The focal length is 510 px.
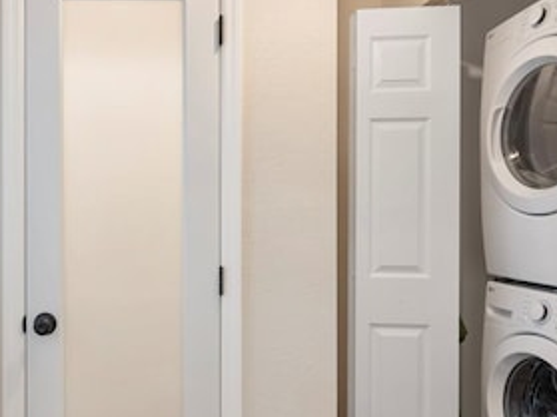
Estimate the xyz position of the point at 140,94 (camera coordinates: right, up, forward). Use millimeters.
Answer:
(-451, 366, 1603)

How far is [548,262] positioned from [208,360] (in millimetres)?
1161

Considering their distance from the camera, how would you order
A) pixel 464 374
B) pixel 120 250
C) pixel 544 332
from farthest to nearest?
1. pixel 464 374
2. pixel 544 332
3. pixel 120 250

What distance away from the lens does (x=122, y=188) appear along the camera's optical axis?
5.19ft

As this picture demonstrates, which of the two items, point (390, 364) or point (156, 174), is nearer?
point (156, 174)

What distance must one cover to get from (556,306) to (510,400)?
0.46 metres

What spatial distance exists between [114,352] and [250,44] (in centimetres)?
108

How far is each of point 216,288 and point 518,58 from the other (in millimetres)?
1333

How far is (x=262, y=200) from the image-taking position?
66.1 inches

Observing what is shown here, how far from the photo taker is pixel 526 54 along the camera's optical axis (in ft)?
6.60

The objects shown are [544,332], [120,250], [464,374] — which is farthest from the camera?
[464,374]

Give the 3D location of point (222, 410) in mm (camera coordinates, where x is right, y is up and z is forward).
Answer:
(-188, -645, 1614)

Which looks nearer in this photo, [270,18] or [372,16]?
[270,18]

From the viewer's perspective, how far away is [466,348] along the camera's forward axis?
2689mm

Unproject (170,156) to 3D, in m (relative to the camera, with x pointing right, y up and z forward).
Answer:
(-0.36, 0.17, 1.62)

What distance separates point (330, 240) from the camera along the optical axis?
173 centimetres

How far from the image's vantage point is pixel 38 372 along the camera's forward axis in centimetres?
148

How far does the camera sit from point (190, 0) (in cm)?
163

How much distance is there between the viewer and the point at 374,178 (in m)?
2.13

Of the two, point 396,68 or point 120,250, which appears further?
point 396,68

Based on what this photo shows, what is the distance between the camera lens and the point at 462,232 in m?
2.71

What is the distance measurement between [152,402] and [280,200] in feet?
2.53

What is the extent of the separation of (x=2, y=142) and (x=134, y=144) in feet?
1.37
